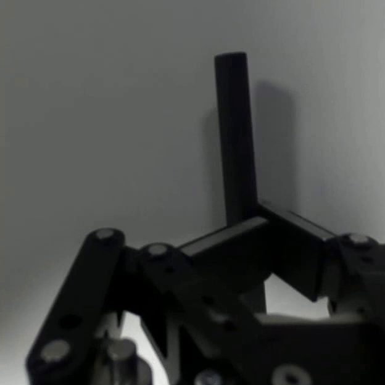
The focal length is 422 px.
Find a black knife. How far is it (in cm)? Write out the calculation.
Pixel: (237, 129)
Opposite edges: (219, 139), (252, 137)
Span in pixels = √((252 - 219)² + (139 - 137)²) = 33 px
Physical span ≈ 1.2 cm
Depth = focal length · physical span / span in pixels = 422 · 1.2 / 33 = 15.3 cm
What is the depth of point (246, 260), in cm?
14.1
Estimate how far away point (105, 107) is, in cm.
15.7
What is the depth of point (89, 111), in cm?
15.7
